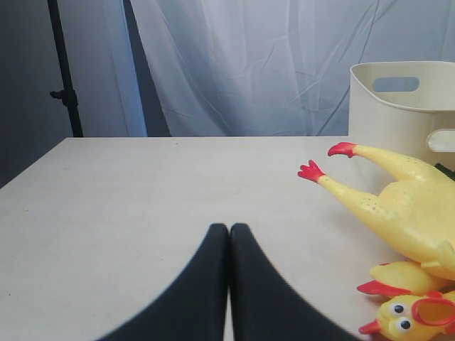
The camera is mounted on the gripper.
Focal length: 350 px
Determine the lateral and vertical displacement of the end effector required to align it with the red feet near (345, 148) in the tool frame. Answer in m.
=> right: 0.139m; down: 0.069m
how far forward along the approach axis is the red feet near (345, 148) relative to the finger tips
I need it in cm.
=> 29.3cm
